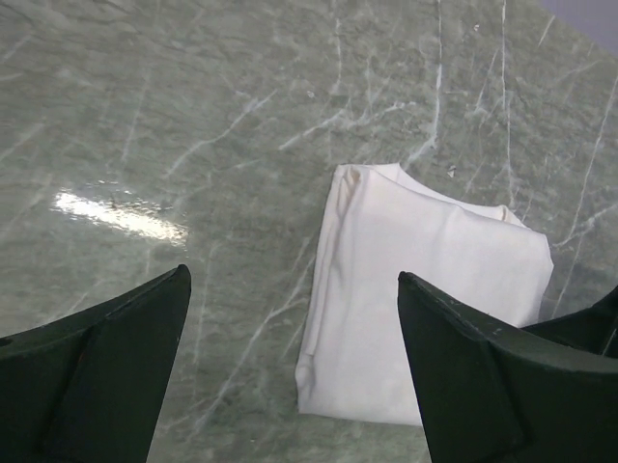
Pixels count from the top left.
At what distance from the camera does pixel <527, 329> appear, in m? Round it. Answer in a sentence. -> The camera sees pixel <527, 329> at a depth of 0.38 metres.
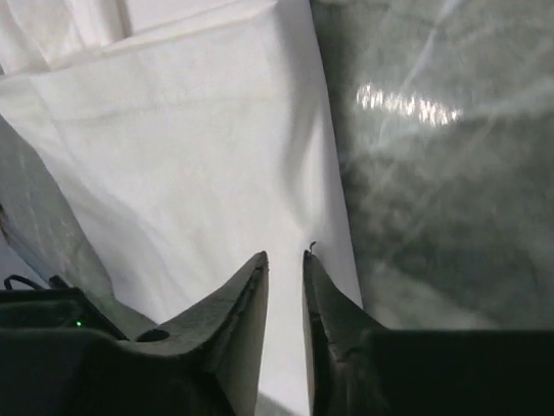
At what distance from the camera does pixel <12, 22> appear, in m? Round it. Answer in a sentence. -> The camera sees pixel <12, 22> at a depth of 0.24 metres.
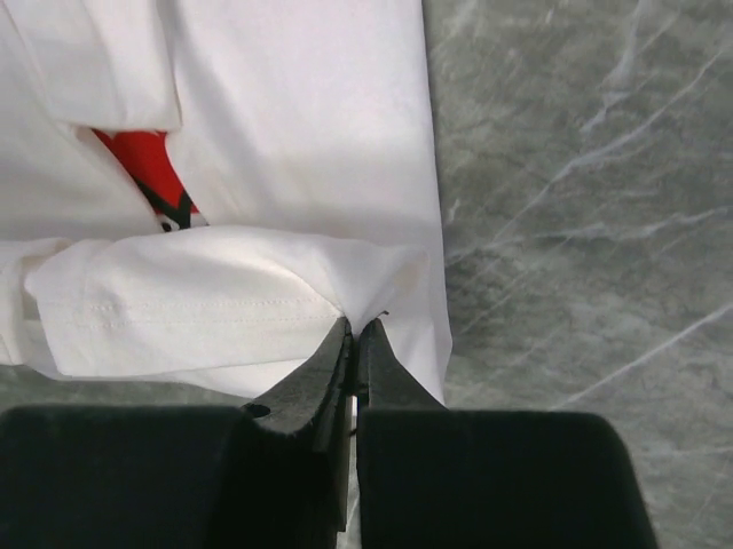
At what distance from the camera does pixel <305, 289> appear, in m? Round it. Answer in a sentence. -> The camera sees pixel <305, 289> at a depth of 0.15 metres.
